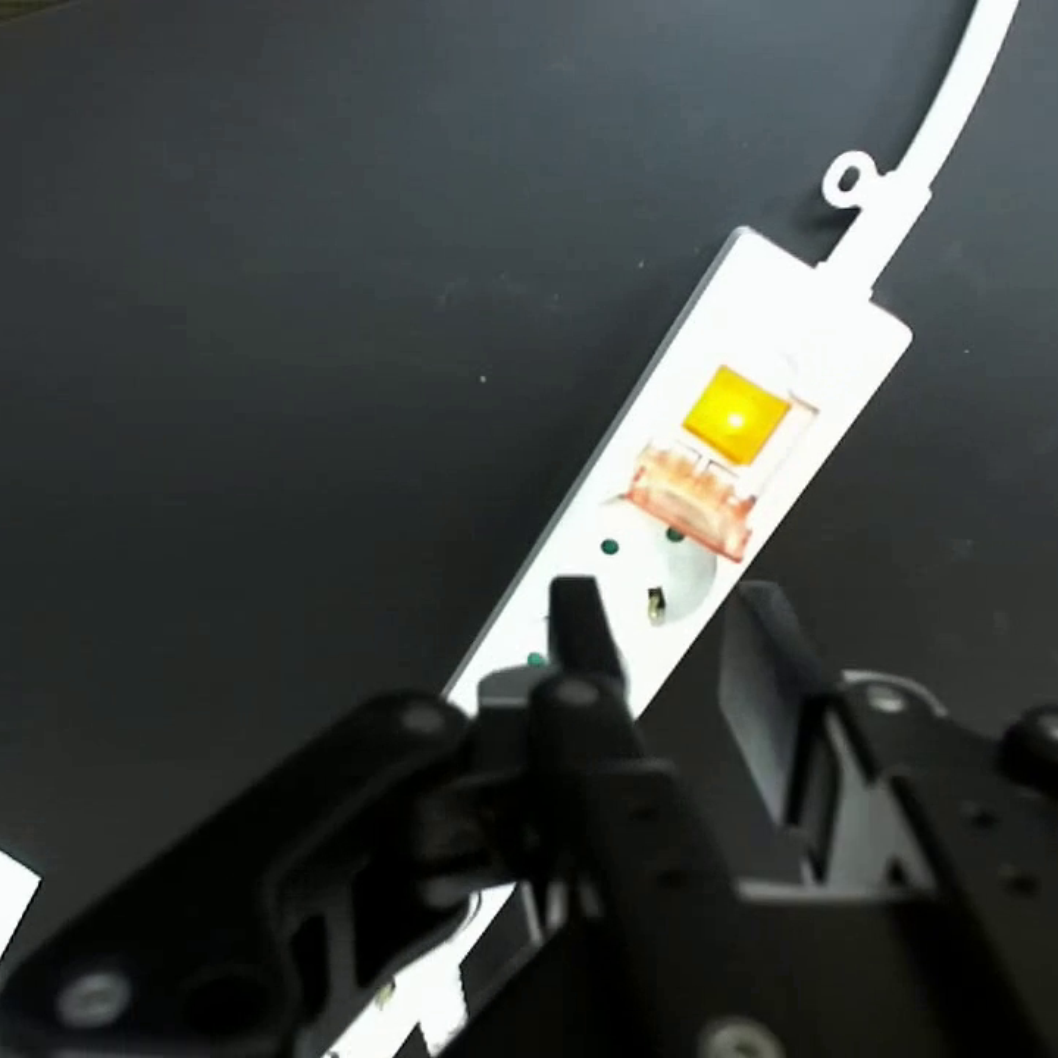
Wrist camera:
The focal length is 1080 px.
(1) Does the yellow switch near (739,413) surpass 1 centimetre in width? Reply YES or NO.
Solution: YES
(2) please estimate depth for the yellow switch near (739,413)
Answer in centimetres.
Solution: About 28.0 centimetres
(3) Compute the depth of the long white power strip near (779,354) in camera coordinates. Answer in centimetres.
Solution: About 27.4 centimetres
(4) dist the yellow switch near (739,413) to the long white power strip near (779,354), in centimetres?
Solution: About 1.8 centimetres
